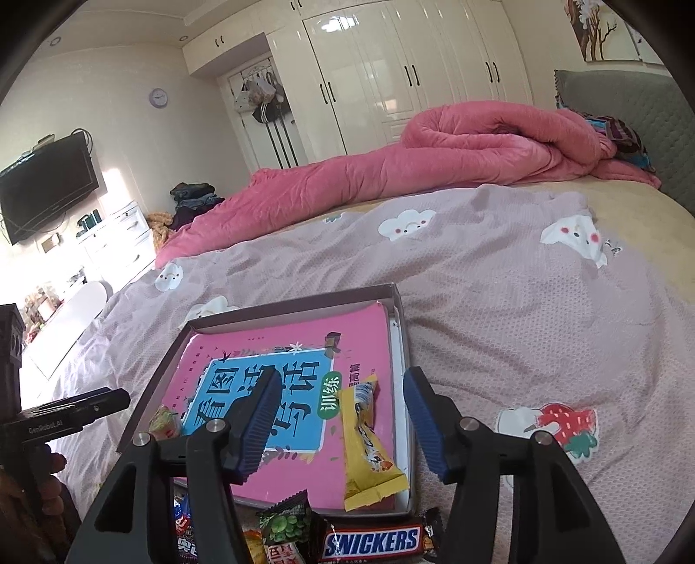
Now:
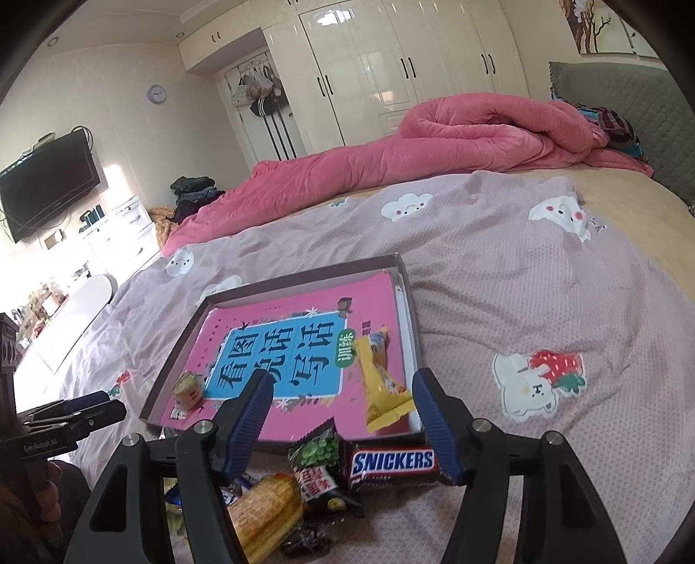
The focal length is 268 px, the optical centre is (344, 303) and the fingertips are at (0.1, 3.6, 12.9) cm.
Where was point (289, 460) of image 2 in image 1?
[259, 526]
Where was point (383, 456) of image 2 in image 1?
[360, 538]
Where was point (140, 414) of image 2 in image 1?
[118, 446]
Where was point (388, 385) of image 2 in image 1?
[370, 459]
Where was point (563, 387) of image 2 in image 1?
[573, 452]
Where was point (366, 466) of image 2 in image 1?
[339, 549]
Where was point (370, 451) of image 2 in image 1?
[346, 532]
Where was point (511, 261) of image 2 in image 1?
[523, 295]
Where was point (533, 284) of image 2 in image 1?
[546, 323]
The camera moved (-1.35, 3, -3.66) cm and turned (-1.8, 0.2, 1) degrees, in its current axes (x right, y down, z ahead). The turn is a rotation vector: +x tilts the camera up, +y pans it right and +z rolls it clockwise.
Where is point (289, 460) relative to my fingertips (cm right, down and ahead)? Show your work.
Match in image 1: (259, 526)
Lens distortion: too large to triangulate
Depth ≈ 18.9 cm
Right of the camera ≈ -4.6 cm
Down from the camera ≈ 12.9 cm
Offset = (right, down, depth) − fingertips = (-4.6, 12.9, 18.9) − (0.1, 3.6, 12.9) = (-4.7, 9.3, 6.0) cm
Would the fingertips close on that exact spot? no
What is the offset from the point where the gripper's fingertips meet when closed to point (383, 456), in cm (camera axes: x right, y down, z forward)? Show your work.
Match in image 1: (360, 538)
Lens distortion: too large to triangulate
Depth ≈ 14.3 cm
Right of the camera ≈ 2.4 cm
Down from the camera ≈ 9.4 cm
Offset = (right, down, depth) − fingertips = (2.4, 9.4, 14.3) − (0.1, 3.6, 12.9) = (2.3, 5.8, 1.4) cm
Would the fingertips close on that exact spot? no
